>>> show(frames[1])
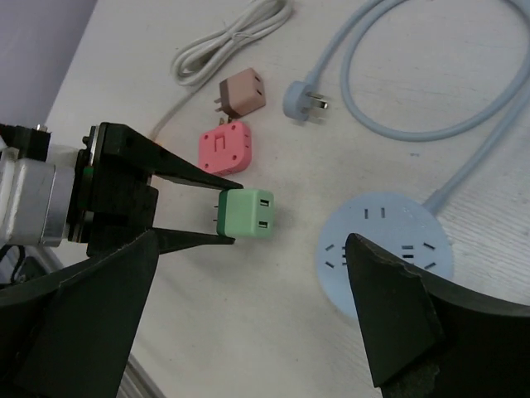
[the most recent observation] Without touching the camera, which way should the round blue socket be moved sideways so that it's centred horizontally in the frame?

left

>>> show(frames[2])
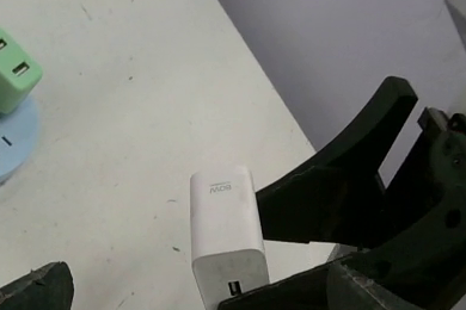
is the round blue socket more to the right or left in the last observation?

left

